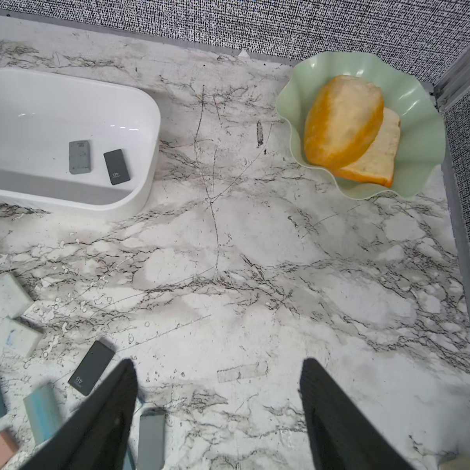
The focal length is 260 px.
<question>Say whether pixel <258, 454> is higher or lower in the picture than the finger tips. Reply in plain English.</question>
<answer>In the picture, pixel <258, 454> appears lower than the finger tips.</answer>
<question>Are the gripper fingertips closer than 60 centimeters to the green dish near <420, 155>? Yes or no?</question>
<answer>yes</answer>
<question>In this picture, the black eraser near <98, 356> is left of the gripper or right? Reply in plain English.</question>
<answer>In this image, the black eraser near <98, 356> sits on the gripper's left.</answer>
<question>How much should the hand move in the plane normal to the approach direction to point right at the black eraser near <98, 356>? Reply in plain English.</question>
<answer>The in-plane displacement from the gripper axis to the black eraser near <98, 356> amounts to 13.5 centimeters left and 15.8 centimeters down.</answer>
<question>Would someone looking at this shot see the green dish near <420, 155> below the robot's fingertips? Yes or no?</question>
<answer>No.</answer>
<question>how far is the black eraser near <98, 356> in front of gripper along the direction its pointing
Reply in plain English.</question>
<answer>For the fingertips to be even with the black eraser near <98, 356>, the arm must advance 13.5 centimeters.</answer>
